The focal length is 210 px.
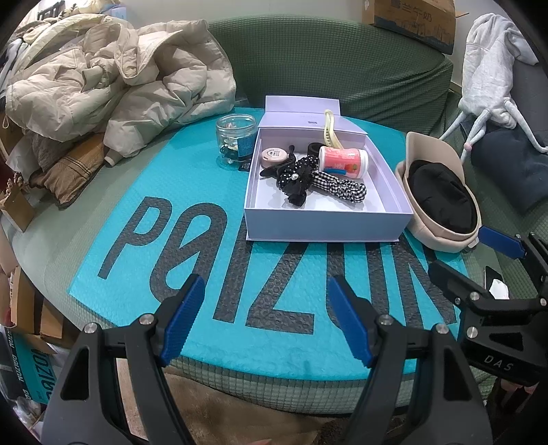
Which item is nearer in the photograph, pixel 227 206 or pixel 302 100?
pixel 227 206

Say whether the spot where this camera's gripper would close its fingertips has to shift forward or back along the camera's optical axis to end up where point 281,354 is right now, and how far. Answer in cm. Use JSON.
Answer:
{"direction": "forward", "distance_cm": 6.8}

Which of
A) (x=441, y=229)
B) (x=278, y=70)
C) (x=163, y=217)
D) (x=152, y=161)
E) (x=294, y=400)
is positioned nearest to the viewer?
(x=294, y=400)

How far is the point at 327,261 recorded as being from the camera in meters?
0.271

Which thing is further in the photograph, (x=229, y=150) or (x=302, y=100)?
(x=302, y=100)

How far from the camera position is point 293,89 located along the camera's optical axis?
535 mm

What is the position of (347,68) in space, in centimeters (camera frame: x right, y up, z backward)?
(22.7, 47.1, -47.3)

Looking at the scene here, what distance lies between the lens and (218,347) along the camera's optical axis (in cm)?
20.0

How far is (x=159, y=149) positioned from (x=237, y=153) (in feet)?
0.738

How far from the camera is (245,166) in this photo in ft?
1.251

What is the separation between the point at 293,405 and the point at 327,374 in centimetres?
5.4

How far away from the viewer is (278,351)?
0.200m

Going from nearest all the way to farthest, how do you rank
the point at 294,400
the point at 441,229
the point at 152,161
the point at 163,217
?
the point at 294,400, the point at 441,229, the point at 163,217, the point at 152,161

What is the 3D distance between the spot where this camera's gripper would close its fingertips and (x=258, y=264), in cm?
13.9

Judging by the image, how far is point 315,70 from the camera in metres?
0.487

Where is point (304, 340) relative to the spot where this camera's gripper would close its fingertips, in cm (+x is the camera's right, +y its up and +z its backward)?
(3.7, -9.2, -7.8)

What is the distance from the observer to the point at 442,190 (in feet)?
0.930

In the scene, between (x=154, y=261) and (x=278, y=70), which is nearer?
(x=154, y=261)

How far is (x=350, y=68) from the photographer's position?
1.550 ft

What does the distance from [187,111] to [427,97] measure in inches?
29.99

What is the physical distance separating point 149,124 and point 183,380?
0.536 meters

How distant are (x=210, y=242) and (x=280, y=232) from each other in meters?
0.098

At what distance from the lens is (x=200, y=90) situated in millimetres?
456

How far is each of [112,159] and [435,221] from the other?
689 mm

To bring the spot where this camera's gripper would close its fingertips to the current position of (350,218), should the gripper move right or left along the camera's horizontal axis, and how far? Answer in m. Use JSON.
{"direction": "right", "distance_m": 0.098}

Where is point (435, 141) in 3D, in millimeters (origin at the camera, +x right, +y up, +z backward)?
(358, 183, -330)

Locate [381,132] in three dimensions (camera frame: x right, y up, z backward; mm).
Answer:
(328, 279, -528)
